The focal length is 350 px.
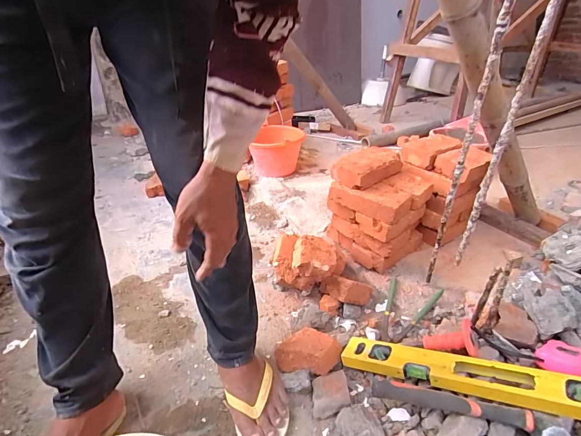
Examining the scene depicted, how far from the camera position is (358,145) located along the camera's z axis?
6.343 feet

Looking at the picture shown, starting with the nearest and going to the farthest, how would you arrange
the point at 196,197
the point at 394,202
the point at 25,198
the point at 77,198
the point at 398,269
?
the point at 196,197, the point at 25,198, the point at 77,198, the point at 394,202, the point at 398,269

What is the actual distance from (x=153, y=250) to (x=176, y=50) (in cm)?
86.2

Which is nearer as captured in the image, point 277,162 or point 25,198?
point 25,198

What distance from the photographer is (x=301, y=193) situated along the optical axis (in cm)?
141.5

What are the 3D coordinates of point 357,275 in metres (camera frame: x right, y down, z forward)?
(0.197, 0.166, 0.997)

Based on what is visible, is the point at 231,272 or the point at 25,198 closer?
the point at 25,198

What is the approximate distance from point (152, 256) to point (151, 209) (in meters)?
0.39

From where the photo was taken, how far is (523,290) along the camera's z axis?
857 millimetres

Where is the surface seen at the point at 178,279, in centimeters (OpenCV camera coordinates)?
(-33.0, 18.3, 105.4)

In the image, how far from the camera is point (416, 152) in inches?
41.59

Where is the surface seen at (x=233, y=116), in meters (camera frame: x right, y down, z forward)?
(-0.067, -0.121, 0.420)

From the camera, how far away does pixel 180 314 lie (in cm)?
92.3

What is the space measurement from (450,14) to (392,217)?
0.44 meters

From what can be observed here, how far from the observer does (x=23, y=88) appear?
1.568 feet

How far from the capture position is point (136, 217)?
1.41 metres

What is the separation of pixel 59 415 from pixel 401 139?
189.0 centimetres

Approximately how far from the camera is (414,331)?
781 millimetres

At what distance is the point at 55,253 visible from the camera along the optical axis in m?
0.55

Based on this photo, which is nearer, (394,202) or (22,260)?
(22,260)

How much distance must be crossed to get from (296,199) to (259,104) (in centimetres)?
92.2

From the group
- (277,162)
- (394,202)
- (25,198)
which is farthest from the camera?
(277,162)

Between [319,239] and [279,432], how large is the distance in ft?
1.48
